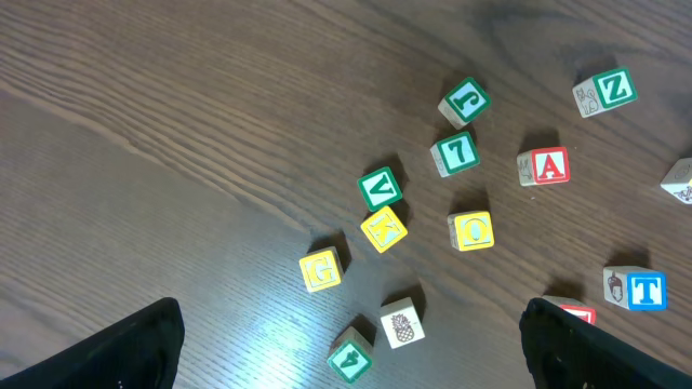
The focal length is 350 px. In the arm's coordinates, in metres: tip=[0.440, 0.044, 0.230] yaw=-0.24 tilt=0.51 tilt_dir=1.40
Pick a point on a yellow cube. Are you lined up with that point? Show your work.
Yellow cube: at (385, 231)
Going straight down, the gripper lands at: (357, 243)
Offset right in the picture ≈ 0.024 m
Offset up in the picture ≈ 0.013 m
Picture right, in the arm's axes = (cos(yaw), sin(yaw)) = (cos(-0.24), sin(-0.24)) = (0.971, -0.238)
Picture up, in the arm's axes = (-sin(yaw), cos(yaw)) = (0.238, 0.971)
Move = offset right · picture right + offset up · picture up = 0.024 · (0.971, -0.238) + 0.013 · (0.238, 0.971) = (0.026, 0.007) m
Target = tip + move = (0.440, 0.044) + (0.026, 0.007) = (0.466, 0.051) m
Distance to move = √(0.026² + 0.007²) = 0.027 m
Lined up (within 0.02 m)? 0.027 ≥ 0.02, so no
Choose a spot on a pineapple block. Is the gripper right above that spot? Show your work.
Pineapple block: at (400, 319)
Going straight down, the gripper lands at: (357, 243)
Offset right in the picture ≈ 0.038 m
Offset up in the picture ≈ -0.061 m
Picture right, in the arm's axes = (cos(yaw), sin(yaw)) = (cos(-0.24), sin(-0.24)) = (0.971, -0.238)
Picture up, in the arm's axes = (-sin(yaw), cos(yaw)) = (0.238, 0.971)
Move = offset right · picture right + offset up · picture up = 0.038 · (0.971, -0.238) + (-0.061) · (0.238, 0.971) = (0.022, -0.068) m
Target = tip + move = (0.440, 0.044) + (0.022, -0.068) = (0.462, -0.024) m
Distance to move = √(0.022² + (-0.068)²) = 0.071 m
Lined up (within 0.02 m)? 0.071 ≥ 0.02, so no
